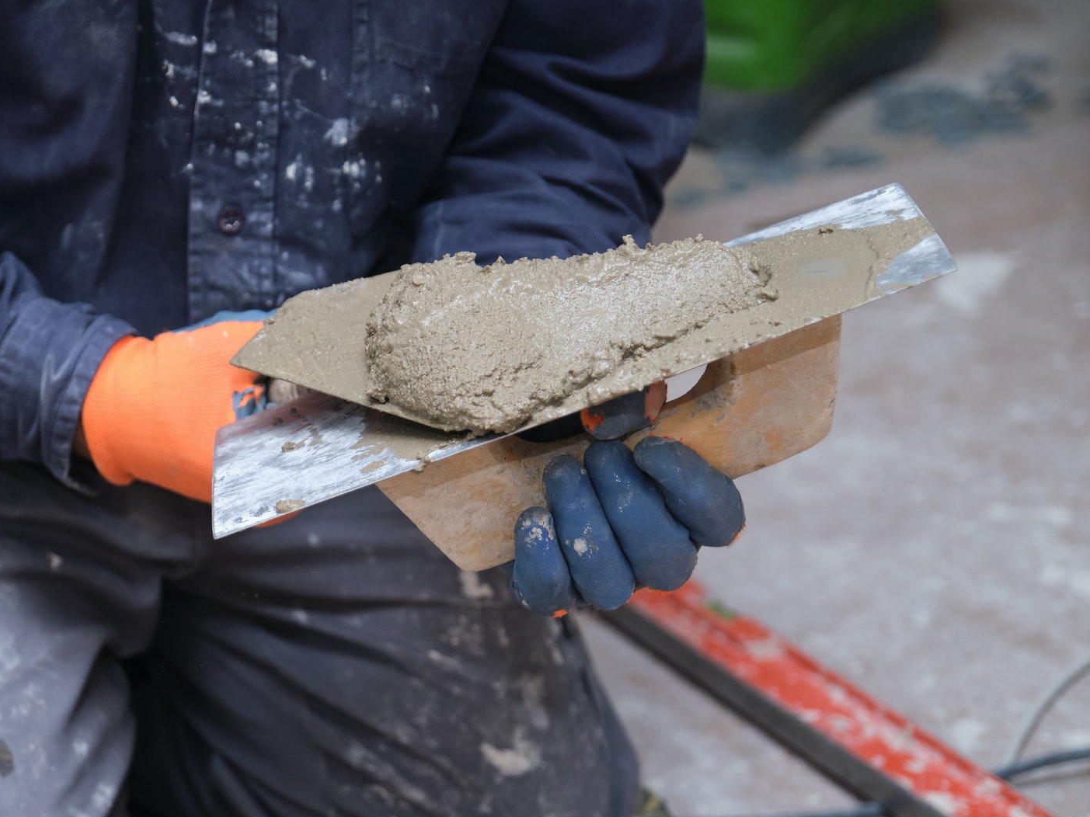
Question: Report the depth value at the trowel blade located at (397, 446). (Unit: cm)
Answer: 98.6 centimetres or so.

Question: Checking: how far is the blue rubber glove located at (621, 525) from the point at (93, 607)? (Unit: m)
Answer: Estimated: 0.379 metres.

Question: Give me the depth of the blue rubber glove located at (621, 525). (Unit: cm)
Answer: About 100.8 centimetres from the camera.

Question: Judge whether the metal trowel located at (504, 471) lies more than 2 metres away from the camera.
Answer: No.

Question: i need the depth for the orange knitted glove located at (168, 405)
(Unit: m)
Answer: Looks like 1.087 metres.

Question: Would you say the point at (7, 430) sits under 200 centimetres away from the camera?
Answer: Yes.

